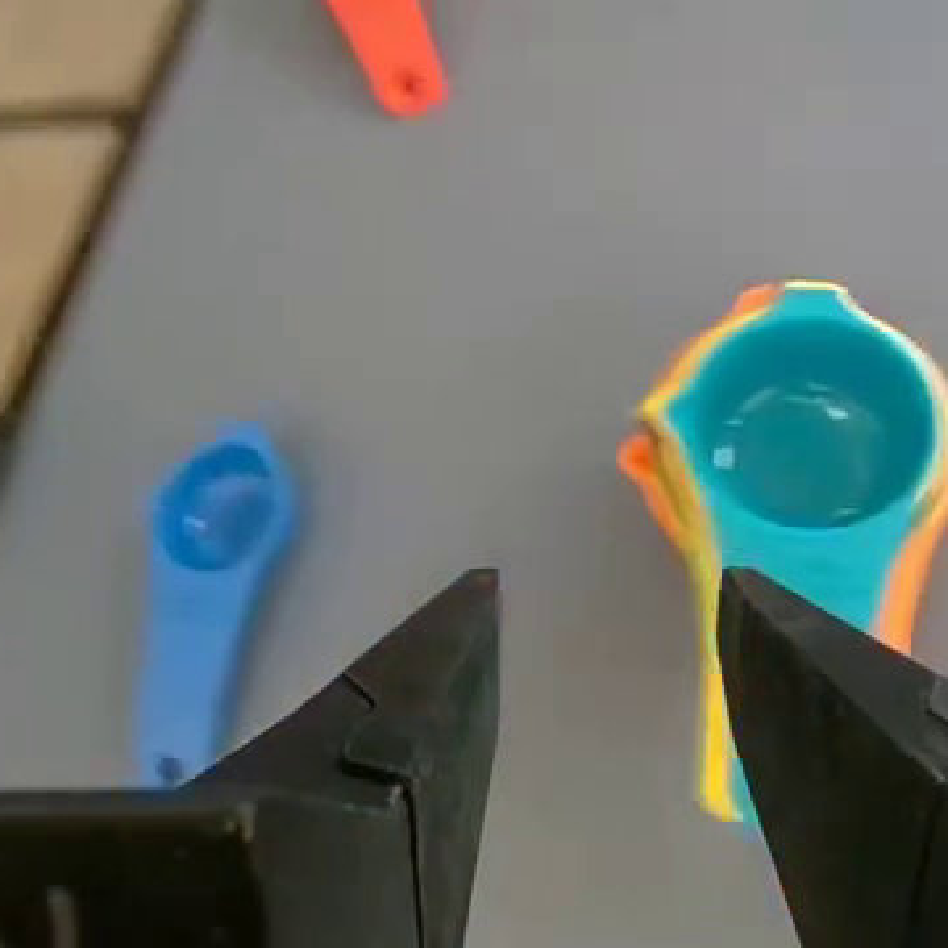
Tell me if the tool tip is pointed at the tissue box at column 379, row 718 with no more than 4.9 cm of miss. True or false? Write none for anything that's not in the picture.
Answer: none
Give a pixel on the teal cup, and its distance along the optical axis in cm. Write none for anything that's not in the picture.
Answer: column 801, row 443, 25 cm
